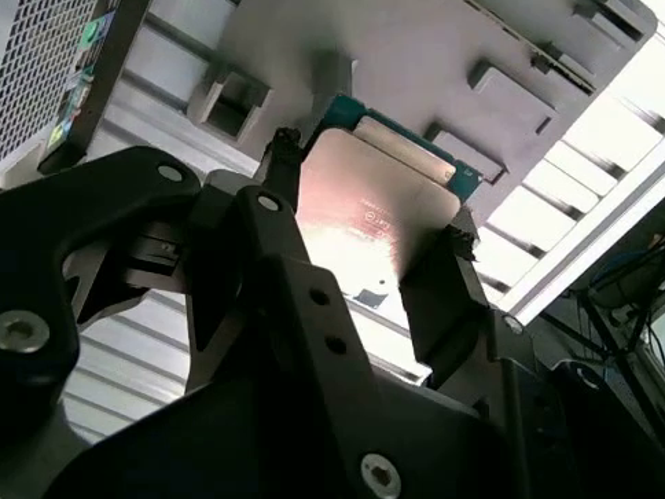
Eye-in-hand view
deeper of pixel (293, 24) and pixel (416, 259):
Pixel (293, 24)
pixel (620, 433) depth estimate:
3.8 inches
d_depth(pixel (184, 36), pixel (459, 289)):
7.9 inches
nearest to cam (pixel (484, 300)|pixel (179, 99)):
Pixel (484, 300)
pixel (459, 289) to pixel (620, 433) dist:
1.9 inches
